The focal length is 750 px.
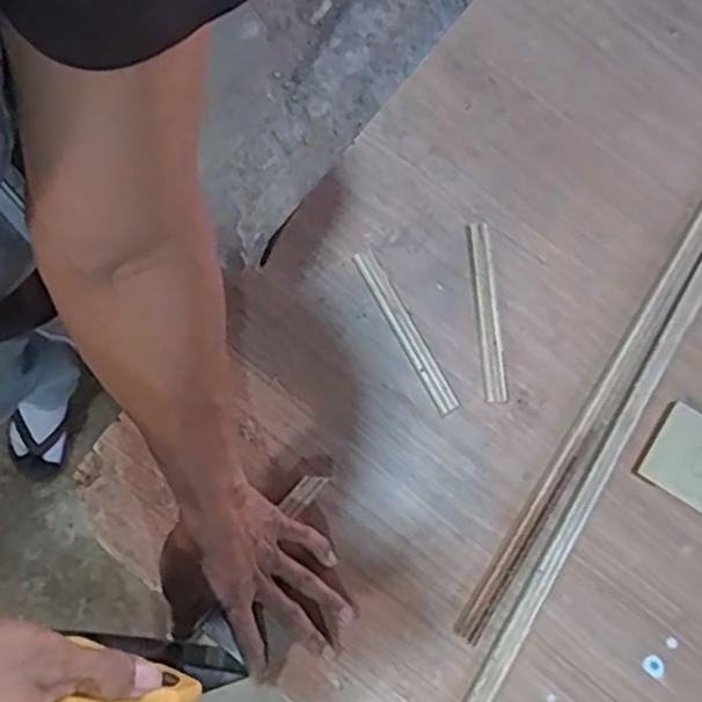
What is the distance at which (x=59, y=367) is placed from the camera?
121.4 centimetres

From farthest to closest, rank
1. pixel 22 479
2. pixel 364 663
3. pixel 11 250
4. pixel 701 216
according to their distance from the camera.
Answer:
pixel 22 479, pixel 701 216, pixel 364 663, pixel 11 250

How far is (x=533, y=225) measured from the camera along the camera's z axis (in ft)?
2.156

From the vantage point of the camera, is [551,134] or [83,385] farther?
[83,385]

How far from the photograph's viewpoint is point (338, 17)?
1436mm

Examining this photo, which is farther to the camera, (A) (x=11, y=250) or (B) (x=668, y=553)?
(B) (x=668, y=553)

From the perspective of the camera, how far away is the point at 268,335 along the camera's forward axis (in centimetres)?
63.3

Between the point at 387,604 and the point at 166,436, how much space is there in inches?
10.65

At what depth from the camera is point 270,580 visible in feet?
1.883

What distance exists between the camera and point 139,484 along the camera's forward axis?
1.990 ft

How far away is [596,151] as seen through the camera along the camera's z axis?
67.3 cm

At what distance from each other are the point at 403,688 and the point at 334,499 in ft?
0.516

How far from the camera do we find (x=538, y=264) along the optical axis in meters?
0.655

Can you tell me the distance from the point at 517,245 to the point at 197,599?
0.390m

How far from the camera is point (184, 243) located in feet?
1.121

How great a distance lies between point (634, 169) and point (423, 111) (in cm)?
19.5

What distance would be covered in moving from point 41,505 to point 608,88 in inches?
44.17

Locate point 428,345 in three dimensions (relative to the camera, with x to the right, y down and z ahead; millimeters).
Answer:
(65, -4, 631)

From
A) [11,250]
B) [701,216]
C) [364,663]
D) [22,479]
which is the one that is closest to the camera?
[11,250]

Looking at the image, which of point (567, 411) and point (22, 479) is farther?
point (22, 479)

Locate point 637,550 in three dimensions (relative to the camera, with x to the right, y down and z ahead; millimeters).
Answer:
(238, 166, 618)

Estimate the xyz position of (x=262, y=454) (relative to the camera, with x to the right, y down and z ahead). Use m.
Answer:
(-0.073, 0.086, 0.616)

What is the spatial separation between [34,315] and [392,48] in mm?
1133
